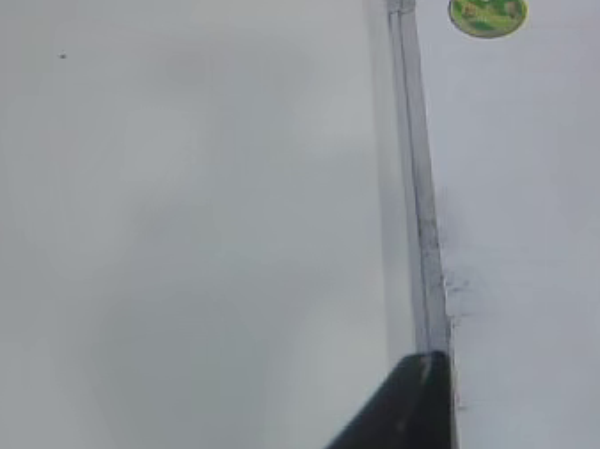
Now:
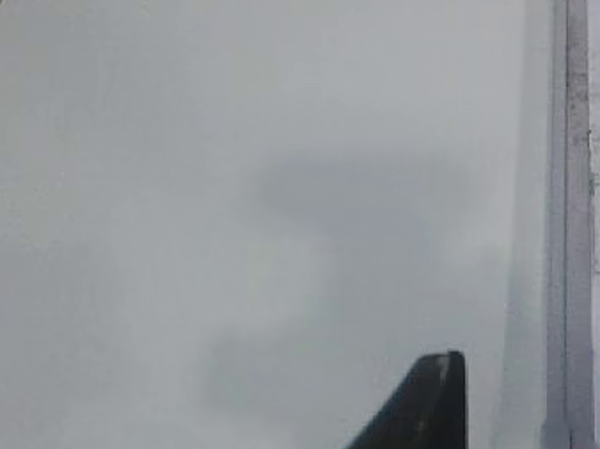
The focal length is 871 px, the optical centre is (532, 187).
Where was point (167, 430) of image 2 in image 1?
out of view
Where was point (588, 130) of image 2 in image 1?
[441, 275]
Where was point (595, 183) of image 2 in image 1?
[451, 326]
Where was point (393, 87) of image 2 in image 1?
[271, 254]
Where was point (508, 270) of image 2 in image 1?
hidden
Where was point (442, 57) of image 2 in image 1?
[310, 217]
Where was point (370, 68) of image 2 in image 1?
[247, 236]
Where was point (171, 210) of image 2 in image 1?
[94, 406]
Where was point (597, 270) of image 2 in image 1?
[460, 406]
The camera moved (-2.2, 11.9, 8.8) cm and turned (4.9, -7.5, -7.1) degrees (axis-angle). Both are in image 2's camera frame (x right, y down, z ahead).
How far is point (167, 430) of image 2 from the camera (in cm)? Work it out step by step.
Match in image 1: out of view, so can't triangulate
Depth by eye ≈ 32.7 cm
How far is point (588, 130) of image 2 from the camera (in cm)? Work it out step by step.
Match in image 1: (441, 275)
Lens distortion: small
With the camera's turn undone = (441, 275) rotated by (-4.9, 7.5, 7.1) degrees = (540, 345)
Shift in y = 345 − 130 = 215 px
Pixels from centre = 345 − 187 = 158 px
Depth = (focal length × move down − pixels from centre × move ahead) ÷ shift = (871 × 11.9 − 158 × 8.8) ÷ 215 = (10364.9 − 1390.4) ÷ 215 = 8974.5 ÷ 215 = 41.7 cm
